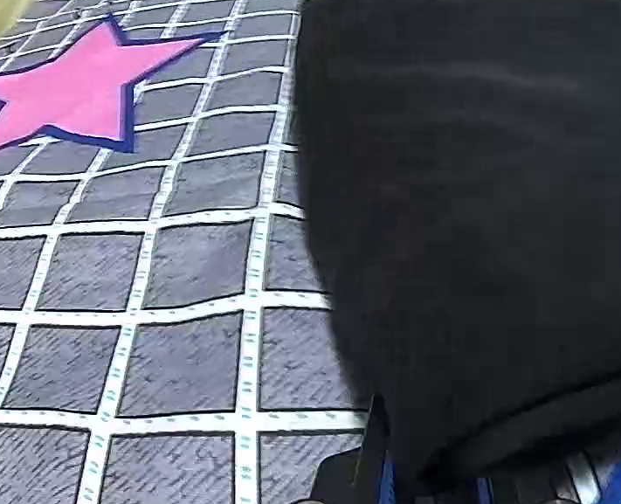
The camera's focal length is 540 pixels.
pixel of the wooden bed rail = not in frame
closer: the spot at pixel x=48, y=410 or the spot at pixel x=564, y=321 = spot at pixel x=564, y=321
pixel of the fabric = x=438, y=454
